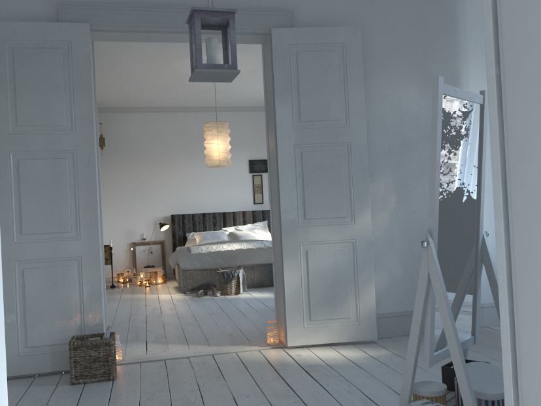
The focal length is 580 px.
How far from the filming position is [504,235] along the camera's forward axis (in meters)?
1.61

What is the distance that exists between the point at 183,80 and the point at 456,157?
19.3 feet

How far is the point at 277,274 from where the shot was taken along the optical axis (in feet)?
14.6

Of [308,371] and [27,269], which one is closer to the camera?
[308,371]

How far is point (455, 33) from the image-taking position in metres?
4.65

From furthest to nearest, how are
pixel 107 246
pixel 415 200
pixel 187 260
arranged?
pixel 107 246 > pixel 187 260 > pixel 415 200

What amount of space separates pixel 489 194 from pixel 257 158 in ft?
18.8

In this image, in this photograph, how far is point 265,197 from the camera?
32.8ft

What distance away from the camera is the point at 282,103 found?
4242mm

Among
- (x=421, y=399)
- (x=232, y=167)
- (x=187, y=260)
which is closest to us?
(x=421, y=399)

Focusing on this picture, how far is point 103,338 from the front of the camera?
3.66 metres

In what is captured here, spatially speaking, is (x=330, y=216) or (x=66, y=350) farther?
(x=330, y=216)

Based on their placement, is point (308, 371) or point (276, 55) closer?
point (308, 371)

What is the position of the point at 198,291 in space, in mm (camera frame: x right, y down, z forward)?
(-953, 1177, 7748)

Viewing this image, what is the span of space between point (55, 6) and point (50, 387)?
251 cm

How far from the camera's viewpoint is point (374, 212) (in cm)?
446

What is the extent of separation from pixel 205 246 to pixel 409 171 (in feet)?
12.5

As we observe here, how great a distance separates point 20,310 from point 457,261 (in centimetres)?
284

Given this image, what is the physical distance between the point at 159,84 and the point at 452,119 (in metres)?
6.18

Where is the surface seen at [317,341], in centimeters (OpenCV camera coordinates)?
(34, 101, 422)

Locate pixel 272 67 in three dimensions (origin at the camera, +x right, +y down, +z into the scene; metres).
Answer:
(0.02, -1.01, 4.32)

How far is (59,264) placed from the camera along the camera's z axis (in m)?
3.89

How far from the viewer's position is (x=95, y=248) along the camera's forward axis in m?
3.94
